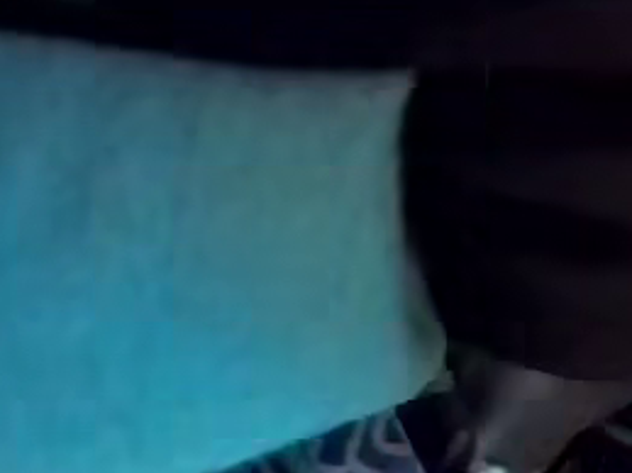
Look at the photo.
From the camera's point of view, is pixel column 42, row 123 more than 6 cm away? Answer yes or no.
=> yes
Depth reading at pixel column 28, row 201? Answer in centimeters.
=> 8.0 cm
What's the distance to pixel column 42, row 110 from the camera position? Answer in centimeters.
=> 8.1 cm
